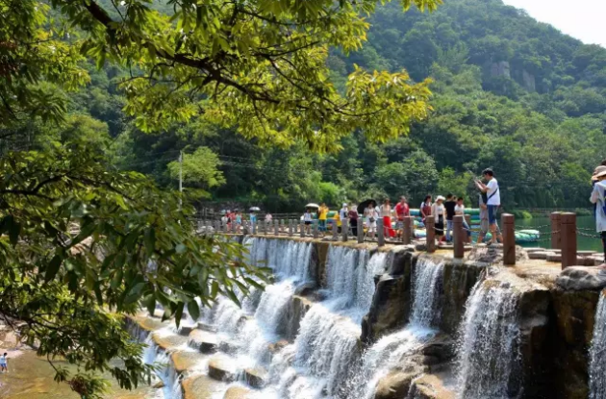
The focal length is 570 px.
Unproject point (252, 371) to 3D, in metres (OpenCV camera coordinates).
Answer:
(-1.28, 4.35, 14.30)

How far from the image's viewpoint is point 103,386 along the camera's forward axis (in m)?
4.25

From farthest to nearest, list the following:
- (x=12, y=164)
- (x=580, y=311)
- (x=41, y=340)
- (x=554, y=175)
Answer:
1. (x=554, y=175)
2. (x=580, y=311)
3. (x=41, y=340)
4. (x=12, y=164)

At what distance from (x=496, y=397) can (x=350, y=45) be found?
6.14 meters

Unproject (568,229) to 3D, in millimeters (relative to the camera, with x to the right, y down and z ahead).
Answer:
(3877, 436, 8281)

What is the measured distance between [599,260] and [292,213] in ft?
121

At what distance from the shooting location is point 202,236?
119 inches

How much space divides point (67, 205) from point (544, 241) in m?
39.4

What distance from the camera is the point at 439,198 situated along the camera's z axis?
49.3 feet

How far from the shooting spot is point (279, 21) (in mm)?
3918

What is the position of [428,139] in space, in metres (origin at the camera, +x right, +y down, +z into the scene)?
(16.31, -7.75, 73.56)

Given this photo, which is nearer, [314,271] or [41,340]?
[41,340]

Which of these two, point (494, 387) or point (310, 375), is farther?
point (310, 375)

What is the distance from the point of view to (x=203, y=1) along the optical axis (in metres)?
2.93

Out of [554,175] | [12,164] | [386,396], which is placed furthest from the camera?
[554,175]

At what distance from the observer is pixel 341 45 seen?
4.77 metres

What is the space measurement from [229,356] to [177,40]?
555 inches

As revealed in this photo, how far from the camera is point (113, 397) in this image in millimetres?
14602

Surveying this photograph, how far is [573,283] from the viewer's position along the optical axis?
773 cm

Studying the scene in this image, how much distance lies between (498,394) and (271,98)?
619cm

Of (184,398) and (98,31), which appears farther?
(184,398)

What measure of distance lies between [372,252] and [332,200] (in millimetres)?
39057

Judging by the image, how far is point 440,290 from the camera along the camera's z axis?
452 inches
